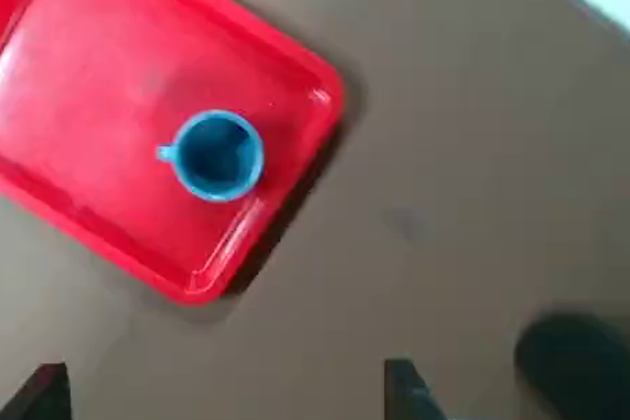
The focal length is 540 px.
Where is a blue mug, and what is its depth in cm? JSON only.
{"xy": [217, 151], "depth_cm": 51.6}
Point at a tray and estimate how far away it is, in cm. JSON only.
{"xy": [90, 44], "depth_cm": 51.1}
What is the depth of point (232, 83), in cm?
51.0
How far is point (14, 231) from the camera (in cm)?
54.0
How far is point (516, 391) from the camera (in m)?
0.543
